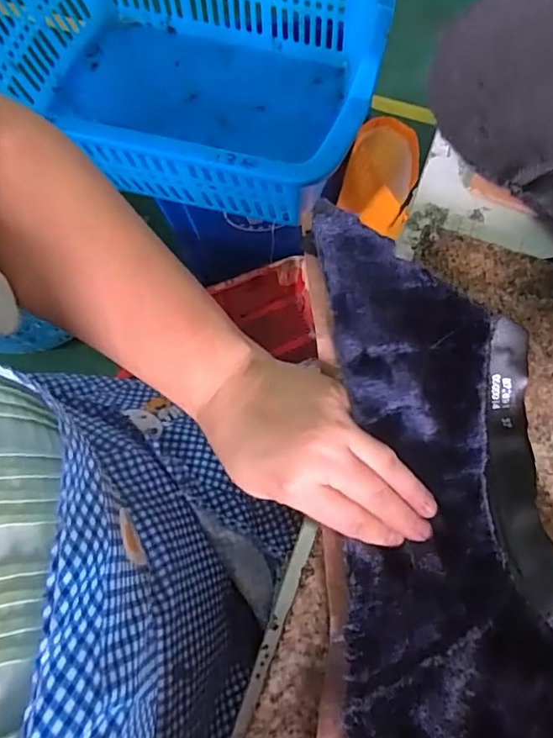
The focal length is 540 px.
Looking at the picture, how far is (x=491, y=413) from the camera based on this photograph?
0.313 metres

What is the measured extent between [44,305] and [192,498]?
0.189 meters

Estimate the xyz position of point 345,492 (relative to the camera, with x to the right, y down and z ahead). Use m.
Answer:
(0.039, 0.064, 0.281)

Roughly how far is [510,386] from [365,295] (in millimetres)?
108

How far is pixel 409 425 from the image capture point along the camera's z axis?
29.5 cm

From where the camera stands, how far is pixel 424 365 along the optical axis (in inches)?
11.89

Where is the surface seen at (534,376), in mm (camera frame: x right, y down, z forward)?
(177, 4, 343)

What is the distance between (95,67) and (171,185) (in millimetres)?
340

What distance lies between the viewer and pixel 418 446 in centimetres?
29.8

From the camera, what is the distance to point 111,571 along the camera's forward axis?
237mm

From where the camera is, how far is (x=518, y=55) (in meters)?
0.404

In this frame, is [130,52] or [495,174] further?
[130,52]

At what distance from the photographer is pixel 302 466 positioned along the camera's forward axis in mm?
271

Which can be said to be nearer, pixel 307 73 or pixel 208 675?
pixel 208 675

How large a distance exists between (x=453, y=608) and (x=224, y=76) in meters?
0.838

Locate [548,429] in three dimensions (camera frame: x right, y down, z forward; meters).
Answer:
(0.180, 0.039, 0.330)

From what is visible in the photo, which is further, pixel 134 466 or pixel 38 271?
pixel 134 466

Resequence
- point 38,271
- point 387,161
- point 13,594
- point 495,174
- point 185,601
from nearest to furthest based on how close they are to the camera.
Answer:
point 13,594
point 38,271
point 185,601
point 495,174
point 387,161

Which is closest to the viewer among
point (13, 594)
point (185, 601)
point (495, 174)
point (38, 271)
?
point (13, 594)

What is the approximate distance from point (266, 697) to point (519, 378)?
9.03 inches

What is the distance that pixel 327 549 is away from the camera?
12.30 inches

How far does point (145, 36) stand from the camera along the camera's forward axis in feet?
2.973

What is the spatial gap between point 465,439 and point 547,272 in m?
0.158
